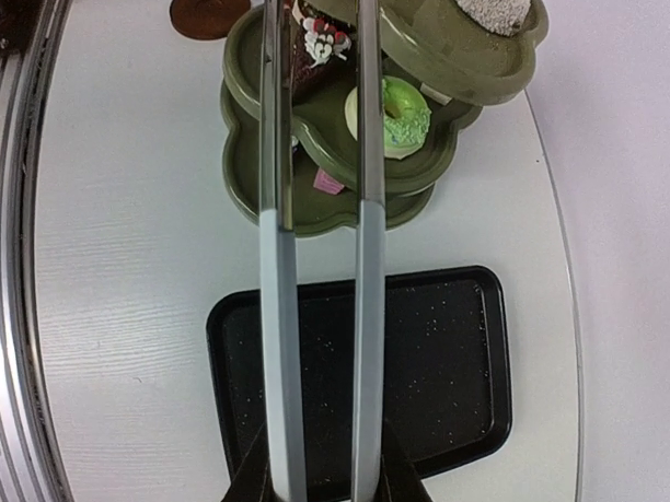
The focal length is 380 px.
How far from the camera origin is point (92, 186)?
0.35 metres

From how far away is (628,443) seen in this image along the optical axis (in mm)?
396

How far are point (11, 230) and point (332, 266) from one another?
1.223 feet

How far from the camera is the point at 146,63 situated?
0.39m

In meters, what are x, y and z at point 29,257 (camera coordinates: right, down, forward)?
(-0.338, 0.008, 0.322)

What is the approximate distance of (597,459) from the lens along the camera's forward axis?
1.482 ft

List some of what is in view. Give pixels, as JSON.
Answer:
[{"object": "green doughnut", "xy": [392, 115]}]

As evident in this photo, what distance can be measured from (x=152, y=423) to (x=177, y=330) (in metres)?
0.11

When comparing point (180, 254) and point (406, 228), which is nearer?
point (180, 254)

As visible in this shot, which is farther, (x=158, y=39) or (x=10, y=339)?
(x=158, y=39)

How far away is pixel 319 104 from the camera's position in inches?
11.11

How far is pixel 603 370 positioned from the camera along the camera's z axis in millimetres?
457

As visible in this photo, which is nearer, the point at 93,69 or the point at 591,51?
the point at 93,69

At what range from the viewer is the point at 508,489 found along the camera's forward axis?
1.387 ft

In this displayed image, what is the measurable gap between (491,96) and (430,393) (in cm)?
34.4

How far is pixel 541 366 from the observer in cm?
46.3

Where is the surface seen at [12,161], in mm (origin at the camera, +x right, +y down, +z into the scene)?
(-377, -104, 319)

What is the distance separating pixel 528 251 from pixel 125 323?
20.18 inches
